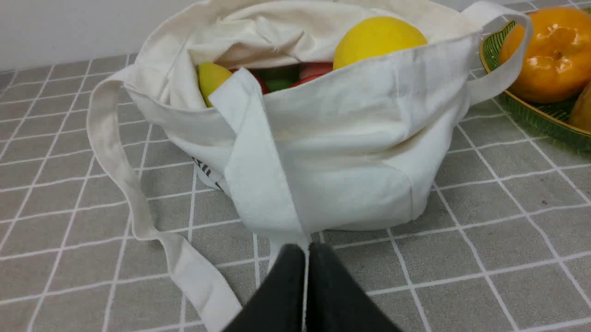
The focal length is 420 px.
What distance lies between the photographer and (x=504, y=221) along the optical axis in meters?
0.29

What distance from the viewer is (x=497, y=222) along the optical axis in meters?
0.29

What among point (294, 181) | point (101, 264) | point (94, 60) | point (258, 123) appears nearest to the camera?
point (258, 123)

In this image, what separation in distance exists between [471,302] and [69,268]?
0.26 m

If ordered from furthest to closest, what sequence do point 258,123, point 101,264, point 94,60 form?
point 94,60, point 101,264, point 258,123

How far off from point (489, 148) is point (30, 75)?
0.51m

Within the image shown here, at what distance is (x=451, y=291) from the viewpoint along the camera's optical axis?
25.7cm

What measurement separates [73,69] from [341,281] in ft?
1.69

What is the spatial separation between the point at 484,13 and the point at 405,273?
175mm

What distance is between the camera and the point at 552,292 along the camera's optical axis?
253 millimetres

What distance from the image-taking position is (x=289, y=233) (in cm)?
19.9

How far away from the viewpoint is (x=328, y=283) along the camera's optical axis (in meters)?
0.09

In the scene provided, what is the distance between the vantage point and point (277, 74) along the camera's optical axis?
34.0cm

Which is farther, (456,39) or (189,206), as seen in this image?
(189,206)

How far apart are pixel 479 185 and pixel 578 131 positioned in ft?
0.26

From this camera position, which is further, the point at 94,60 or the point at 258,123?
the point at 94,60

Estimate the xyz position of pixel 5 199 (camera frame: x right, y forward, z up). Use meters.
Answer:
(-0.238, 0.341, -0.023)

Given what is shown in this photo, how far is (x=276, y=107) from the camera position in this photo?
21.6cm

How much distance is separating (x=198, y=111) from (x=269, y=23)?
5.18 inches

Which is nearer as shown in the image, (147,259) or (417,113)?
(417,113)

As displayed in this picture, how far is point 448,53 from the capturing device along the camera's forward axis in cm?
23.5

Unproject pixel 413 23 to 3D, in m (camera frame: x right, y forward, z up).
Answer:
(0.082, 0.295, 0.104)

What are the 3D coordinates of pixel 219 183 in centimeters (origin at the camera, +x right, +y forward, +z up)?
(-5.5, 29.3, -0.9)
